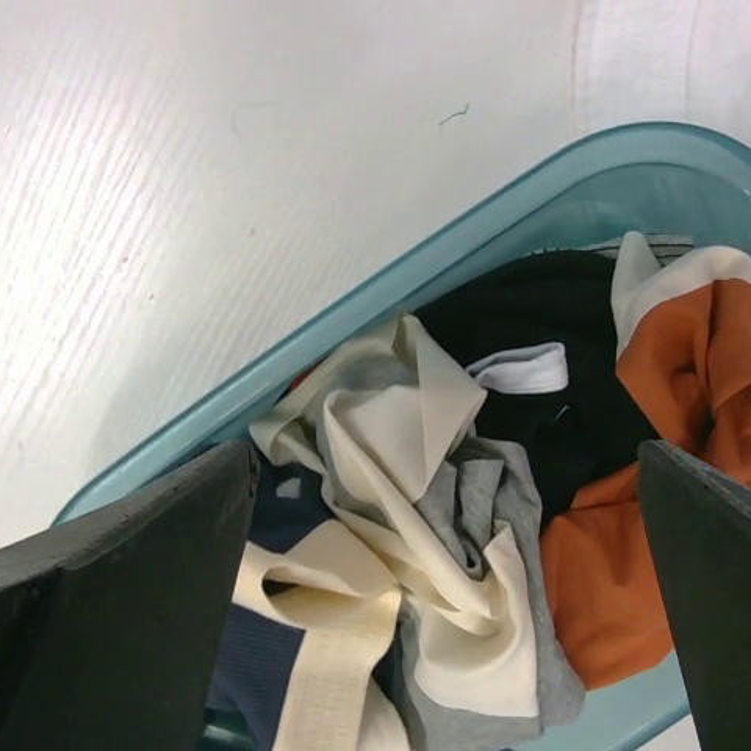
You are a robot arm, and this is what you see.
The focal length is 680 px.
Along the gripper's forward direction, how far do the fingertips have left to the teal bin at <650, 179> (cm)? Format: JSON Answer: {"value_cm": 15.5}
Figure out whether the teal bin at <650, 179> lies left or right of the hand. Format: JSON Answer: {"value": "right"}
